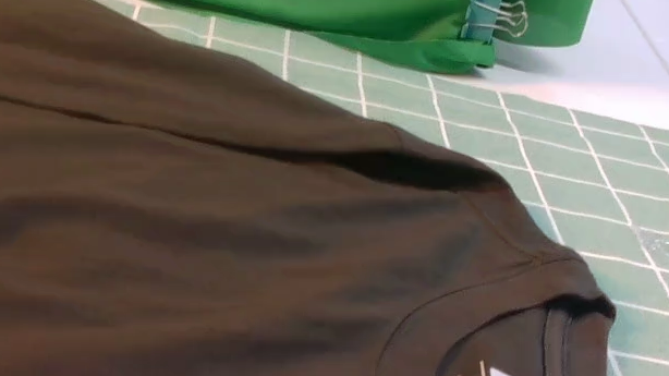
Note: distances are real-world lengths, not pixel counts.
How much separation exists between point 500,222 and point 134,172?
0.180m

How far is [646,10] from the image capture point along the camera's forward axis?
94.2 cm

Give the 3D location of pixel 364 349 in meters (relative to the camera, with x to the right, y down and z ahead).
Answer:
(0.012, 0.063, 0.385)

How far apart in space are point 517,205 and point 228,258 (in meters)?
0.169

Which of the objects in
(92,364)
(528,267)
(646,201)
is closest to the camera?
(92,364)

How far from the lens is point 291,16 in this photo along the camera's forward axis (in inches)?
26.17

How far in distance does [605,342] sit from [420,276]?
0.271 feet

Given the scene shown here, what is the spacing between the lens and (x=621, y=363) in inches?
17.21

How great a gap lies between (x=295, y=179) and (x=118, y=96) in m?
0.102

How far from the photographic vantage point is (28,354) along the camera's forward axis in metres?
0.331

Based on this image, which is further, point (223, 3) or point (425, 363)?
point (223, 3)

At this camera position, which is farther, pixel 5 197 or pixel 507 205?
pixel 507 205

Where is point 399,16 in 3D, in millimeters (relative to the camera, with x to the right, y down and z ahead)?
(43, -114, 674)

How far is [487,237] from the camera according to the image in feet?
1.567

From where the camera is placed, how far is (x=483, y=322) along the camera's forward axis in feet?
1.367

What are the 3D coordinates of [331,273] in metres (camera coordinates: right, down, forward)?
(-0.001, 0.036, 0.421)

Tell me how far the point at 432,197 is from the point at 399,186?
0.018 metres

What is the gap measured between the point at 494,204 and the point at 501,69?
0.239m

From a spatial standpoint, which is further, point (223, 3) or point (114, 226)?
point (223, 3)

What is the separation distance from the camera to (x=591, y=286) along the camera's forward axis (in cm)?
44.9

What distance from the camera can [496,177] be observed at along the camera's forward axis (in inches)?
20.26

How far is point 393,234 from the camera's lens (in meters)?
0.459

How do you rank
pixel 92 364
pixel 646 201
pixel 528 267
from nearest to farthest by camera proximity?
pixel 92 364, pixel 528 267, pixel 646 201
